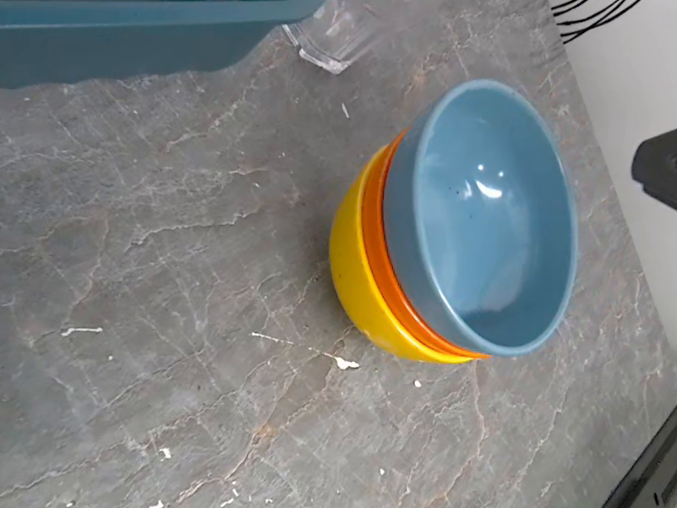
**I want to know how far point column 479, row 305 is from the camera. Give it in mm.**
280 mm

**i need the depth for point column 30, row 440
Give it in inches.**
8.2 in

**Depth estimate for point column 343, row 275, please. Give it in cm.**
28.5 cm

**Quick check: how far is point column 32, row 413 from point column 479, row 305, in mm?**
201 mm

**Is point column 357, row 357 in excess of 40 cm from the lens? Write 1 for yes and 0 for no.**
0

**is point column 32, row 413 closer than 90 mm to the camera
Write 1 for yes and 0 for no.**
0

